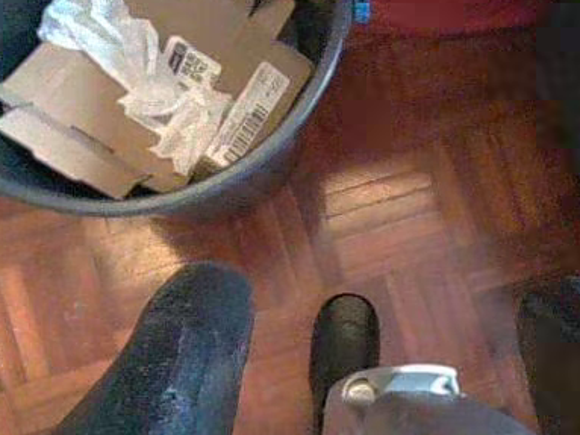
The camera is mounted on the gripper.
What's the spatial distance between the parquet floor at column 418, row 225 and point column 147, row 240? Around 0.288 metres
Could you estimate how far the parquet floor at column 418, row 225 is from the camera? Around 0.644 metres
Report the depth value at point column 65, row 82. Around 0.517 metres
